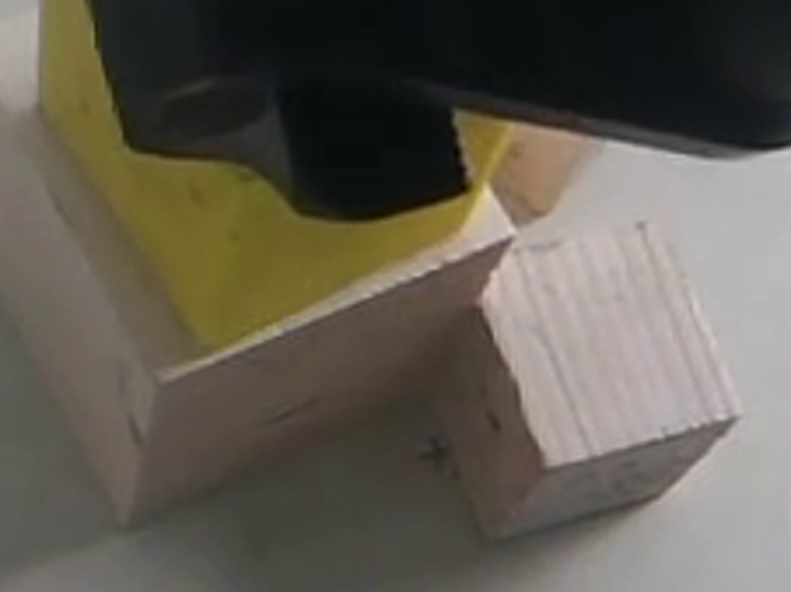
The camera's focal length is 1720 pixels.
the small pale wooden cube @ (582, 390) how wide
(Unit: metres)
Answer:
My estimate is 0.063 m.
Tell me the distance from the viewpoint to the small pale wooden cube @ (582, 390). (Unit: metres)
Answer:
I'd estimate 0.363 m.
